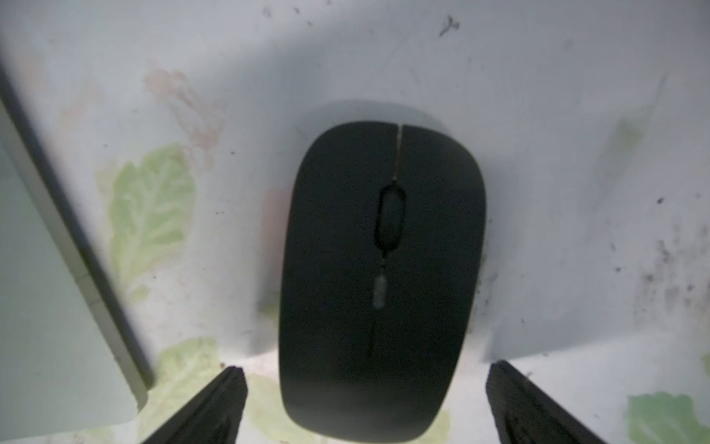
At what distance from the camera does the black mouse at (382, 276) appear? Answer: Approx. 7.1cm.
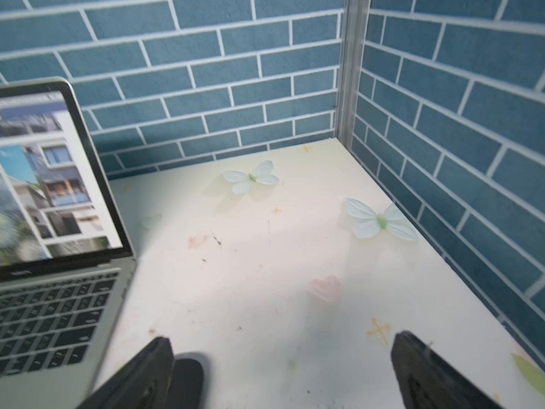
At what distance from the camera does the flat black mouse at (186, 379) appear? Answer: Approx. 20.4cm.
